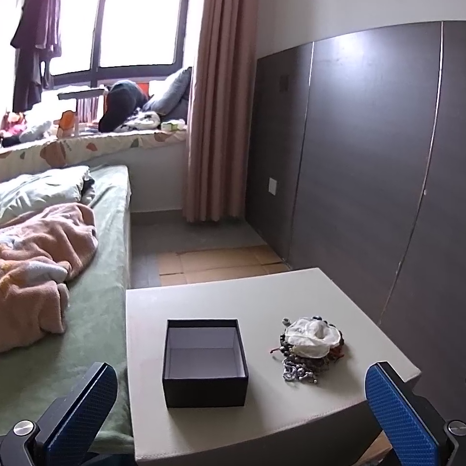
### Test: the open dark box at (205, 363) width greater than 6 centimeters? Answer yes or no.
Yes

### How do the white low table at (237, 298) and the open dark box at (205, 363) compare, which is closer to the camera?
The open dark box

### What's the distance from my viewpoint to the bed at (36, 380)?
Roughly 35.2 centimeters

